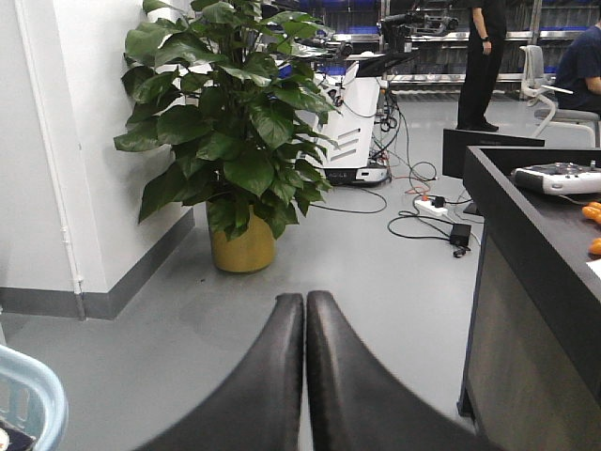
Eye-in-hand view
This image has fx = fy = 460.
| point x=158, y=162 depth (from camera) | 2.1 m |
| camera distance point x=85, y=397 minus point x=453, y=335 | -0.2 m |
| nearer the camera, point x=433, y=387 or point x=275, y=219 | point x=433, y=387 |
